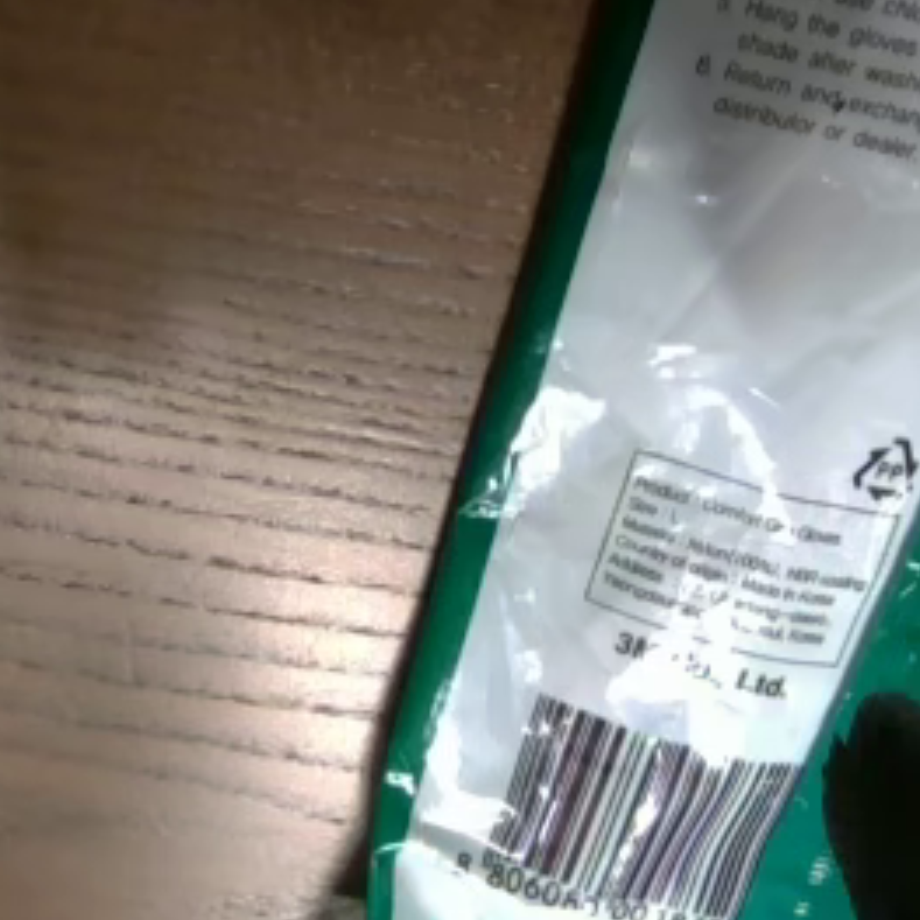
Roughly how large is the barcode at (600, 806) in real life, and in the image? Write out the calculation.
Physical size ≈ 3.5 cm
Edges: (513, 782), (755, 850)
Apparent size = sqrt((755 - 513)^2 + (850 - 782)^2) = 251 px
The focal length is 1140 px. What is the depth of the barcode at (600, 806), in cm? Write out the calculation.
Distance = focal length * physical size / apparent size = 1140 * 3.5 / 251 = 15.9 cm
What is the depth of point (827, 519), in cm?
14.1
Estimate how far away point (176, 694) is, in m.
0.162
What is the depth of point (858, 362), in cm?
13.4
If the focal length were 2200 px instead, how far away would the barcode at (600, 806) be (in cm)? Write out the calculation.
Distance = focal length * physical size / apparent size = 2200 * 3.5 / 251 = 30.7 cm
